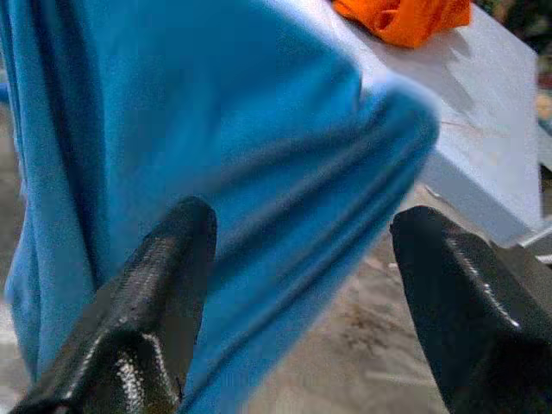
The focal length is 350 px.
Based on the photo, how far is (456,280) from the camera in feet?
0.231

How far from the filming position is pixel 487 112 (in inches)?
20.93

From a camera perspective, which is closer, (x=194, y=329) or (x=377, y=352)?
(x=194, y=329)

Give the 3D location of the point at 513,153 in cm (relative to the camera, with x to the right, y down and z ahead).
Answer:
(33.6, -7.0, 49.4)

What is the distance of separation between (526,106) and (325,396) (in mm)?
805

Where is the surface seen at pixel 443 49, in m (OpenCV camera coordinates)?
(0.289, -0.262, 0.600)

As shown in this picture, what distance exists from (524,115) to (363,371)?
30.09 inches

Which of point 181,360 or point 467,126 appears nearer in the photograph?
point 181,360

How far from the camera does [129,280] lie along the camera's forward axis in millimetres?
64

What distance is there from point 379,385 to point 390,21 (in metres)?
0.950

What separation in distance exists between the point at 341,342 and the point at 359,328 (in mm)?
87

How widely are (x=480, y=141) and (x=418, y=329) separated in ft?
1.510

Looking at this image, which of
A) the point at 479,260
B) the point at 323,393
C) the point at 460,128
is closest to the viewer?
the point at 479,260

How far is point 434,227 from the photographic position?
0.077m

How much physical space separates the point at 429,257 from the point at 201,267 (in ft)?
0.177

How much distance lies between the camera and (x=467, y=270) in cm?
6.7

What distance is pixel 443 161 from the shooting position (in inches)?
15.49

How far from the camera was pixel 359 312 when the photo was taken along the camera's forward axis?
1100mm

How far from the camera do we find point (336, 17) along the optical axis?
462mm

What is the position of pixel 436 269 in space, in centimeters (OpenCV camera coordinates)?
(3.7, 1.5, 8.0)

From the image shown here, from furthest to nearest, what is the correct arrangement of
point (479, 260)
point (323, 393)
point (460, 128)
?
point (323, 393) > point (460, 128) > point (479, 260)

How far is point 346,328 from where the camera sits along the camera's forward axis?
1.052 metres
